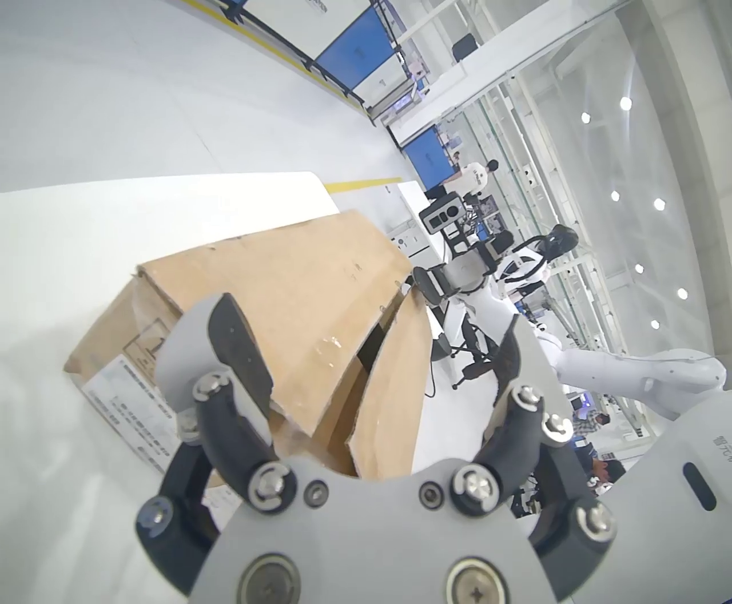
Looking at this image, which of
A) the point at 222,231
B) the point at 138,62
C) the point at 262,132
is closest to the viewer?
the point at 222,231

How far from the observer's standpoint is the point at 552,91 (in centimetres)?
450.2

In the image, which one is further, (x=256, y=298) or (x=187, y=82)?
(x=187, y=82)

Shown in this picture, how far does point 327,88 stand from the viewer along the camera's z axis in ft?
11.649

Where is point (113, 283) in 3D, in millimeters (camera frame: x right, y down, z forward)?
(-239, -17, 238)

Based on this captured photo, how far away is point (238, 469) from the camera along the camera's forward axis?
0.197 ft

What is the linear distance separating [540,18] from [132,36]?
4.889 meters

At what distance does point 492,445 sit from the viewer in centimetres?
7.1

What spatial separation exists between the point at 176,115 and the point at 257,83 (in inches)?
46.26

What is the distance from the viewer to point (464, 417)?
9.733 ft

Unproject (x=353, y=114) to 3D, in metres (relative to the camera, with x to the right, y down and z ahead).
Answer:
(-0.316, -2.900, 4.138)

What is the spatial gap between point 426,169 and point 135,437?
6434 millimetres

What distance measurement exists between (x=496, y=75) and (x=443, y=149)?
5.294 feet

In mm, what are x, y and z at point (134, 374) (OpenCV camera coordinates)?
(-154, 47, 168)

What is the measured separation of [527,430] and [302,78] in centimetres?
393.2

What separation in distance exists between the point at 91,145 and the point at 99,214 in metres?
1.018

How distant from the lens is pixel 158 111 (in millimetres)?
1148

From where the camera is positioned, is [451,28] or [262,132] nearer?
[262,132]

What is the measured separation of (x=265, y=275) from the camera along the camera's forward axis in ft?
0.592

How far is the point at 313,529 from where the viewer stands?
50mm

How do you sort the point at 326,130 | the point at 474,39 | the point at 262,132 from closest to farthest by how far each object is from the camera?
the point at 262,132 < the point at 326,130 < the point at 474,39

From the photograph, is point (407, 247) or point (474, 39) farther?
point (474, 39)

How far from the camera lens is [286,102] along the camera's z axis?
234.9cm
